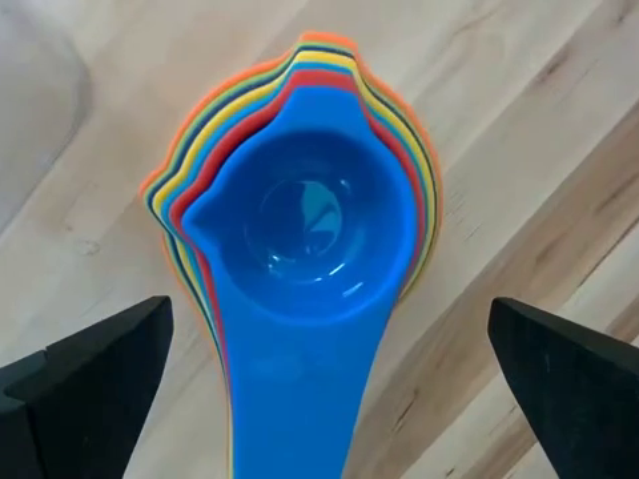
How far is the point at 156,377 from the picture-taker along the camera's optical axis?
0.096 meters

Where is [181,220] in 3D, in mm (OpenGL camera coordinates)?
(-34, 5, -105)

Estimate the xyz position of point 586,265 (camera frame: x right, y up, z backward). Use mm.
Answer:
(127, -12, -211)

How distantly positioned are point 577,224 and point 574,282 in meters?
0.028

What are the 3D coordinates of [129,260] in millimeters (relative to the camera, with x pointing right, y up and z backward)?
(-78, -8, -172)

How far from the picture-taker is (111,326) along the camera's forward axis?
3.29 inches

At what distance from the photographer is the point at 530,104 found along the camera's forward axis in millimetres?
193

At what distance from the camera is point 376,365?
0.653 feet

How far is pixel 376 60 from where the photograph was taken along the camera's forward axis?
17.7cm

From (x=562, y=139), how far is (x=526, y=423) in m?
0.139

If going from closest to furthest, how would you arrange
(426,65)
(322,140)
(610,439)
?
(610,439) < (322,140) < (426,65)

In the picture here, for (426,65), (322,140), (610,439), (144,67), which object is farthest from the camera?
(426,65)

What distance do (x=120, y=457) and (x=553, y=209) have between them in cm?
19.8

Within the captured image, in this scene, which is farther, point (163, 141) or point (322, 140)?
point (163, 141)

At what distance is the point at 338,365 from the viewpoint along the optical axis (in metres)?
0.119

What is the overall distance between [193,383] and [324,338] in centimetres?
9.6

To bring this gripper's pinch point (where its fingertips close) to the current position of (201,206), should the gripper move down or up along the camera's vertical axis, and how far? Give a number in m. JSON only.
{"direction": "up", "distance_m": 0.028}

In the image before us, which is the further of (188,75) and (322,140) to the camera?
(188,75)

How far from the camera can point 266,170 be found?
0.112m

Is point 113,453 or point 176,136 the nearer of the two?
point 113,453

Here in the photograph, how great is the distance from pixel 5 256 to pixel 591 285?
260mm

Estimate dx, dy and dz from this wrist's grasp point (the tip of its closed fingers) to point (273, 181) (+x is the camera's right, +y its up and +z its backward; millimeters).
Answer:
(-17, 36, -6)

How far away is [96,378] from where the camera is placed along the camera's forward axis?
0.236ft

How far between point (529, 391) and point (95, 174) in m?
0.161

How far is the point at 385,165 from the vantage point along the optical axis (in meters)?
0.109

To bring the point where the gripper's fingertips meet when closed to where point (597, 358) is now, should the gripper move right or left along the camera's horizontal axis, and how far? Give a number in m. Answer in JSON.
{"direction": "right", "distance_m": 0.044}

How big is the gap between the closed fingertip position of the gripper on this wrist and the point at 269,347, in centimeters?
2.0
